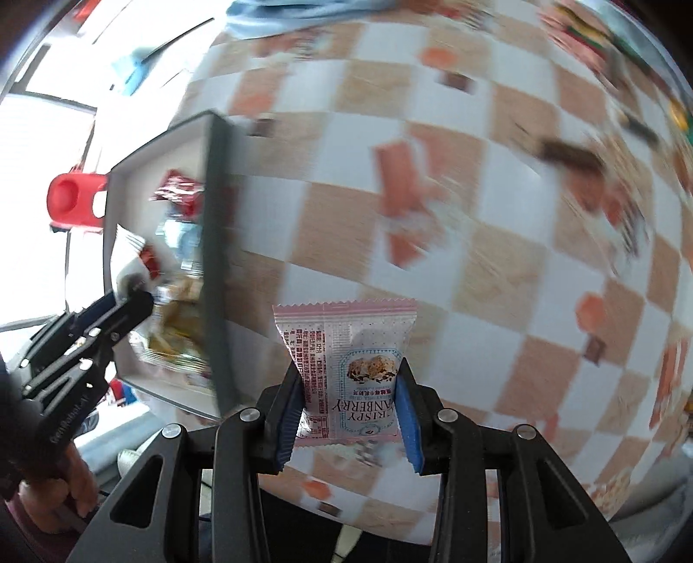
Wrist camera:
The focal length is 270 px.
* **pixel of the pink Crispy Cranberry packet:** (346, 354)
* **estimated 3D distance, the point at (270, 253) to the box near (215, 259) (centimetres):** 6.3
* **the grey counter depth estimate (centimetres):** not in frame
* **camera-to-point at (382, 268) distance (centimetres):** 21.7
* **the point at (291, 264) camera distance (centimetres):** 24.3
